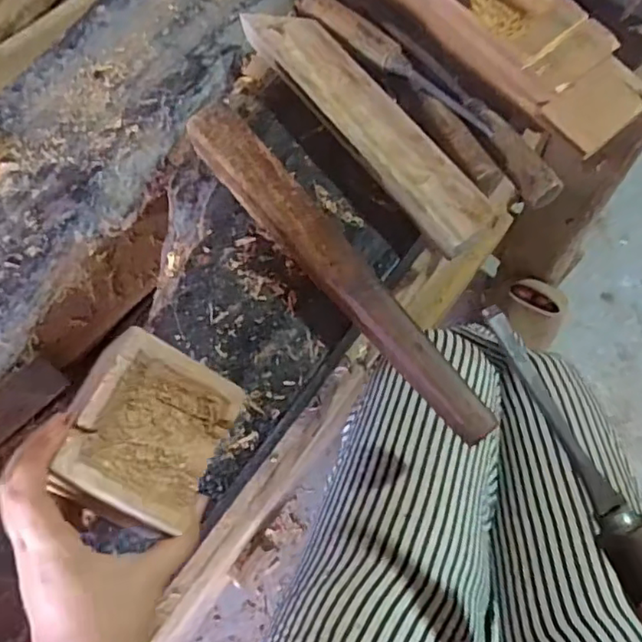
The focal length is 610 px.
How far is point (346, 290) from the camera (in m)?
0.45
